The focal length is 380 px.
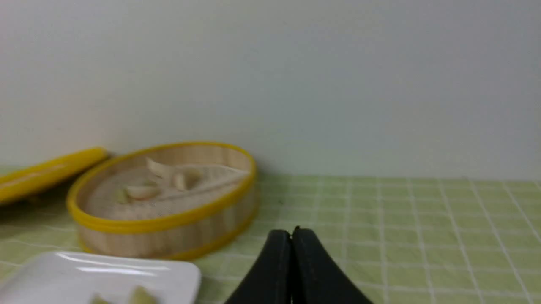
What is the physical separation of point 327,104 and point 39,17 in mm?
517

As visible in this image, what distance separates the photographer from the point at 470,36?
0.54m

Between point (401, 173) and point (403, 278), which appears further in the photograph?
point (401, 173)

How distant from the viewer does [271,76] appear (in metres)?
0.62

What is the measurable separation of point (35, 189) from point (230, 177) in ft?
0.93

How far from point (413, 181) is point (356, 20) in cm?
27.2

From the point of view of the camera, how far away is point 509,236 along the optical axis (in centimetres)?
48.7

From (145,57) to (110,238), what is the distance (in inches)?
12.91

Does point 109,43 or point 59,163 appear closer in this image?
point 109,43

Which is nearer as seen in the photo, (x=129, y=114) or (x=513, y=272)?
(x=513, y=272)

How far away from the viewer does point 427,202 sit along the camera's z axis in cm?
57.0

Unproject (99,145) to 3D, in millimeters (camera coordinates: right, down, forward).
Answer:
(-351, -25, 752)

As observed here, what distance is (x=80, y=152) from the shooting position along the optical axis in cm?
75.4

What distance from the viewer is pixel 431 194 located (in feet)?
1.94

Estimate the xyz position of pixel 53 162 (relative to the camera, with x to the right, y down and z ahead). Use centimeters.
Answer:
(-44.6, 0.8, 76.4)

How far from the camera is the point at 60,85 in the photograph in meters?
0.71

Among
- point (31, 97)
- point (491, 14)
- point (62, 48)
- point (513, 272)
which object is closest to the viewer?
point (513, 272)

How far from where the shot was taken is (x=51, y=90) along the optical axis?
719 millimetres

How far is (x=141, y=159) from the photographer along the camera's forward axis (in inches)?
25.97

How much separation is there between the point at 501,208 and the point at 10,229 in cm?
72.4

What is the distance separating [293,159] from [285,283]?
0.59m

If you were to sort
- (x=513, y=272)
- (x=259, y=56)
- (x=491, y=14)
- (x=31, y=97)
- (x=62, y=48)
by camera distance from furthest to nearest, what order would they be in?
(x=31, y=97), (x=62, y=48), (x=259, y=56), (x=491, y=14), (x=513, y=272)

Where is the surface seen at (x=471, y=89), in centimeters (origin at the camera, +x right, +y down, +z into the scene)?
(28.4, -10.2, 56.6)
